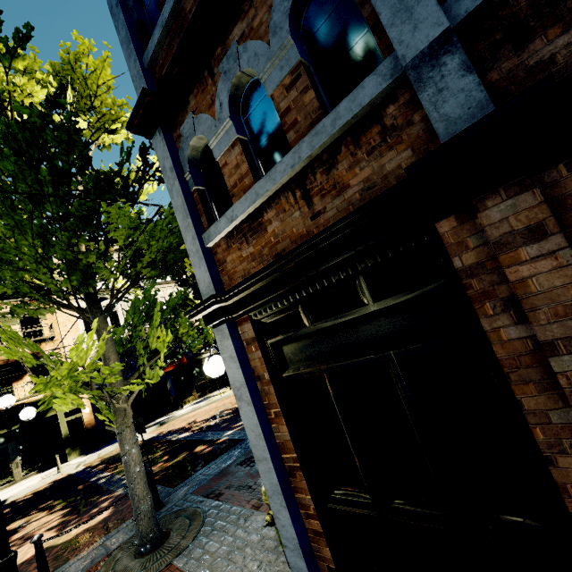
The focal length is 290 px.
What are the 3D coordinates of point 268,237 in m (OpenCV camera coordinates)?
(-0.19, -0.52, 3.04)

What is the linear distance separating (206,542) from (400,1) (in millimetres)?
6899

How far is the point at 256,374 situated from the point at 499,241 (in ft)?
9.01

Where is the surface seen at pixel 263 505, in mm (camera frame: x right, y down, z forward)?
(-408, 3926, 5117)

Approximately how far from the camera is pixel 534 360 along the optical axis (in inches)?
68.2

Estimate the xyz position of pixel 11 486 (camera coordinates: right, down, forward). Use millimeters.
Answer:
(-14564, 10633, 15156)

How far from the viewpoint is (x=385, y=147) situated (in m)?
2.14

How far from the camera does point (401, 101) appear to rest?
2033mm

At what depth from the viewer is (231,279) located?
354 cm

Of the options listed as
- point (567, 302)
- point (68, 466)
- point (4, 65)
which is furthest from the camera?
point (68, 466)

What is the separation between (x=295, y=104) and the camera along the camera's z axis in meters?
2.61

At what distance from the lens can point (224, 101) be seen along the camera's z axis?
126 inches

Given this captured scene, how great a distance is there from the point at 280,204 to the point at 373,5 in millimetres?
1609

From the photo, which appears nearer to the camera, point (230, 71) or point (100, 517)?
point (230, 71)

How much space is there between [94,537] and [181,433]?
7.61 meters

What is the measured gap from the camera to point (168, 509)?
20.4ft

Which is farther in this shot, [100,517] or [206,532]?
[100,517]

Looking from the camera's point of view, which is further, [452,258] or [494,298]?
[452,258]

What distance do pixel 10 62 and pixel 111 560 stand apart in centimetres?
851

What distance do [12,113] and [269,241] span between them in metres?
5.37

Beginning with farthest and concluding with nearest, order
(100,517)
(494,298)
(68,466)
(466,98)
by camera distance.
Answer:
(68,466), (100,517), (494,298), (466,98)

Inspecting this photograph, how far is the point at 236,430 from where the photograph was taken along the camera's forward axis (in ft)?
35.8

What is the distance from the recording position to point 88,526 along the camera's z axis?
7.19m
